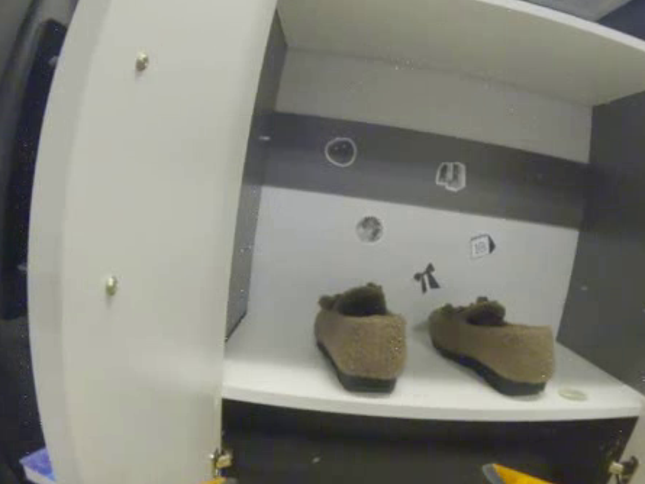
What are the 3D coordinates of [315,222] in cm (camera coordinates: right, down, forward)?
(-1.1, -3.3, 67.8)

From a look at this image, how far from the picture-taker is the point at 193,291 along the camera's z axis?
31.3cm

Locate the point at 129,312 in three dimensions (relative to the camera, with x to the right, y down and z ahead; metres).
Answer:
(-0.093, 0.038, 0.206)

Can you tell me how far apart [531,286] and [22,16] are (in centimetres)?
132.7

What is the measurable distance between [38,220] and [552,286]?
0.735 metres

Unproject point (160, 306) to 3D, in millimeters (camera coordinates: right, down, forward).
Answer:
(-92, 41, 248)

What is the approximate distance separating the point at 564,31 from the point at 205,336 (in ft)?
1.650

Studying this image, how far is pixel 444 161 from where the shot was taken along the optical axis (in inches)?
26.21

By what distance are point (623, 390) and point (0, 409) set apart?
4.030 feet

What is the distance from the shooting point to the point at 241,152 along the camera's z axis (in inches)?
15.50

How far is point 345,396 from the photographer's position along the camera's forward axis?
443 millimetres

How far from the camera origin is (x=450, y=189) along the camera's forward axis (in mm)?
670

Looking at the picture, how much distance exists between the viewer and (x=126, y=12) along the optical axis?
143 millimetres

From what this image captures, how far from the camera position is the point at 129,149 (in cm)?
18.0

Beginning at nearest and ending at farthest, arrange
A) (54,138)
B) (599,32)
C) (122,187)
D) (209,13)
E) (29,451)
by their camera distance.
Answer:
(54,138) < (122,187) < (209,13) < (599,32) < (29,451)

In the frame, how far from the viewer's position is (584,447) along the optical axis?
531 millimetres

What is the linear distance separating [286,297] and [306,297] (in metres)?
0.031

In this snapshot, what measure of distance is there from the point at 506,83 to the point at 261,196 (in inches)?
16.70

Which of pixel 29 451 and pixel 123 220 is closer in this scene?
pixel 123 220

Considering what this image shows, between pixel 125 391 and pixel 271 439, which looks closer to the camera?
pixel 125 391

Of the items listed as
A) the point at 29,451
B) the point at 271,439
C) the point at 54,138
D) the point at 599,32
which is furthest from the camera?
the point at 29,451

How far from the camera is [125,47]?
0.152 meters

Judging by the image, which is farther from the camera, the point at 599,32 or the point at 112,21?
the point at 599,32
